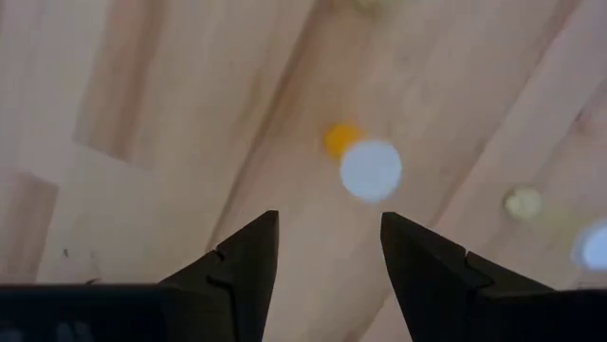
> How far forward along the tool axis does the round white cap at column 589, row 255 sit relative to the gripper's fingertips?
approx. 0.124 m
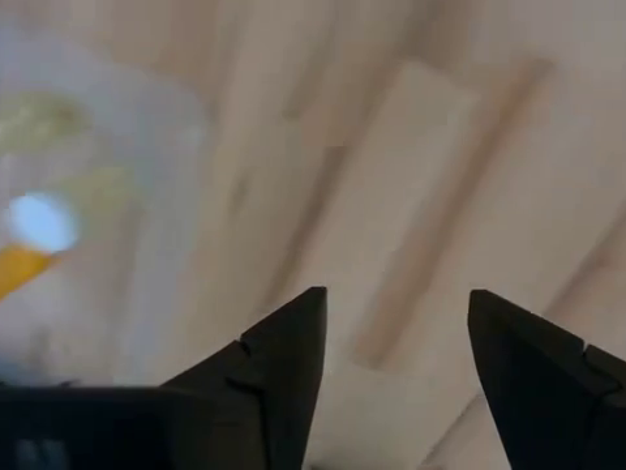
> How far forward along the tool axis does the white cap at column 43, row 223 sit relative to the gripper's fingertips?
approx. 0.064 m
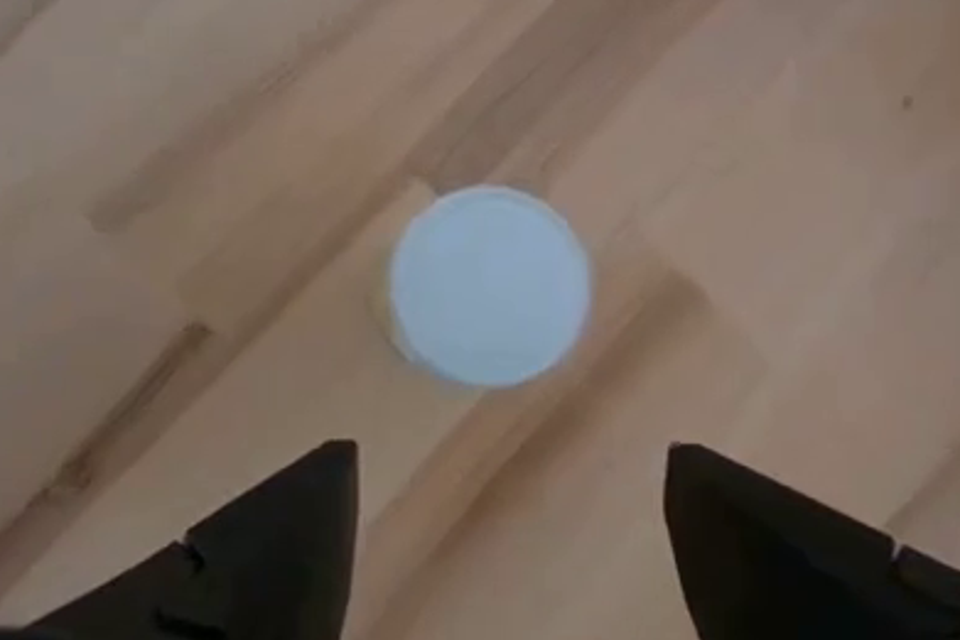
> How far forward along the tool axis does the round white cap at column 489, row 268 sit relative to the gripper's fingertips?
approx. 0.007 m
